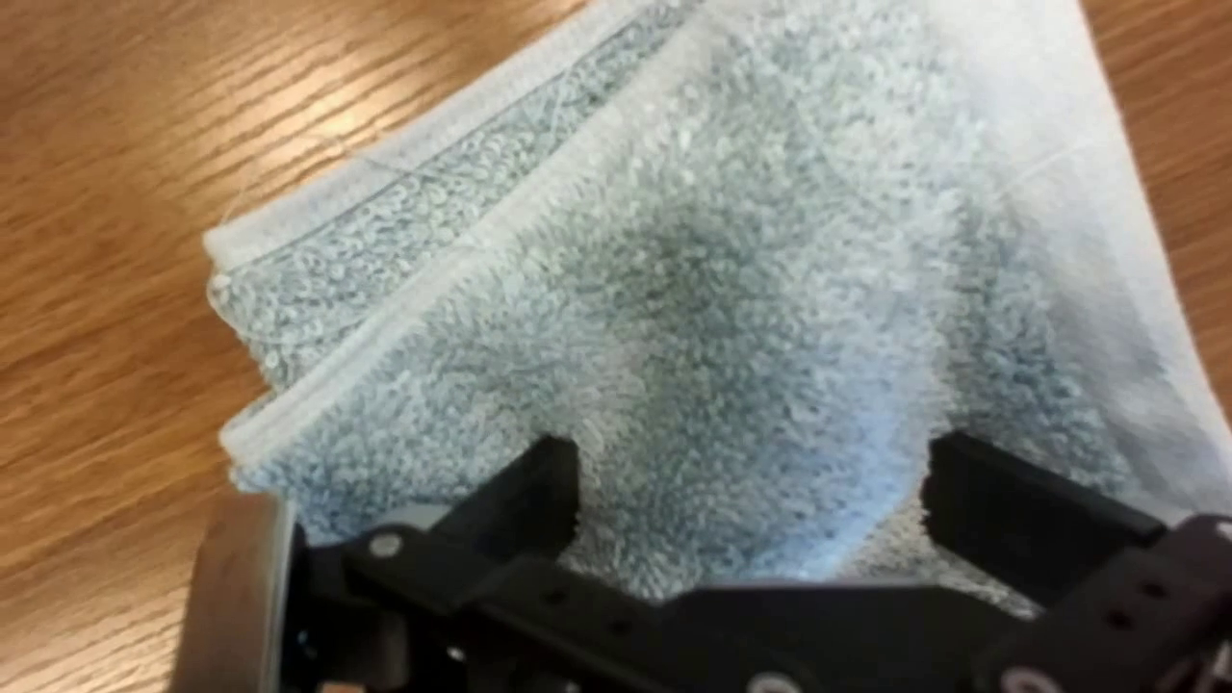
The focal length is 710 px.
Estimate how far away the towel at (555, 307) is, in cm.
14.3
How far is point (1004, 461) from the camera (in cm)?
13.2
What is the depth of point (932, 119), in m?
0.137
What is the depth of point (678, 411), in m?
0.150
